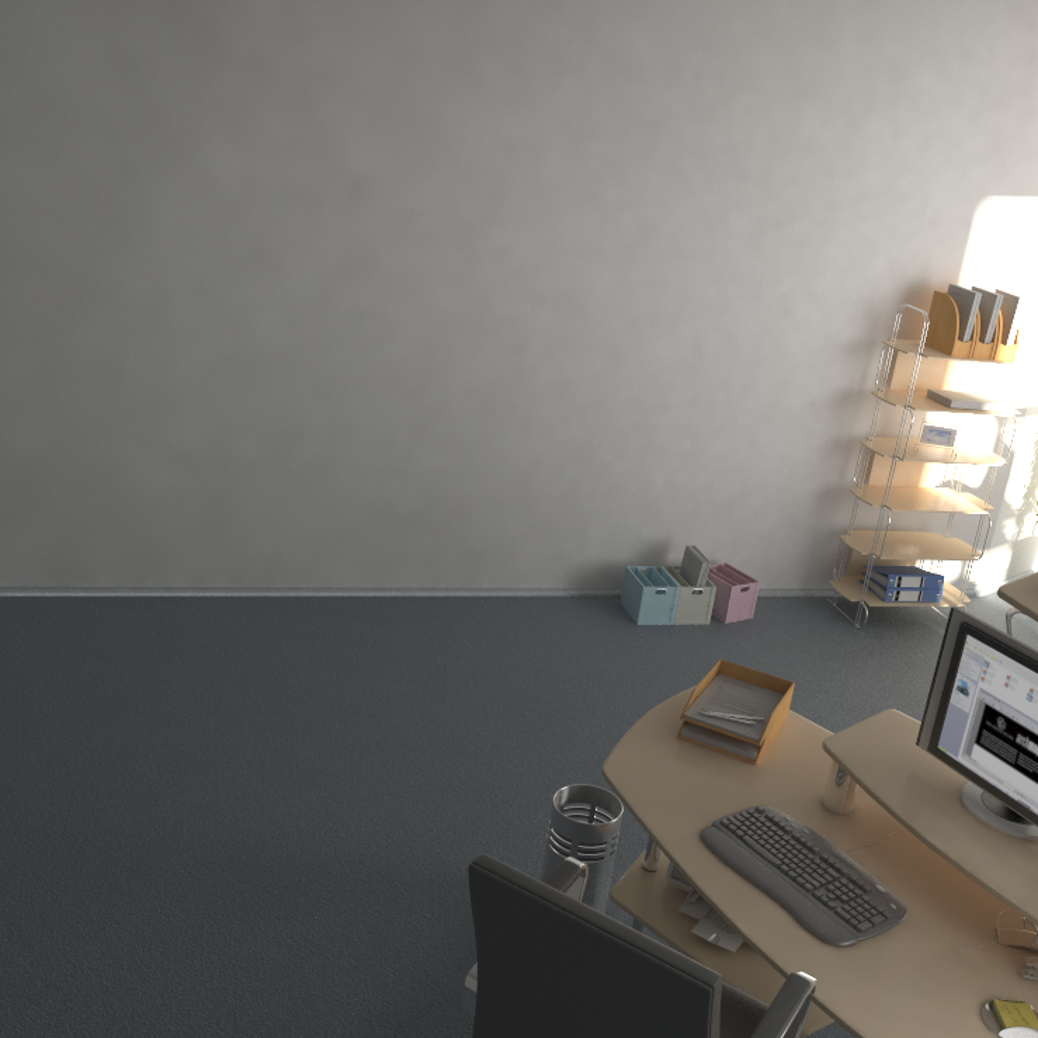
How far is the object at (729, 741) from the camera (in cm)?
344.4
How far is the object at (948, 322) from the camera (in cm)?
584.5
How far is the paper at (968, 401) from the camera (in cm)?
600.3
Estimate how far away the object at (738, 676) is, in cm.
342.6
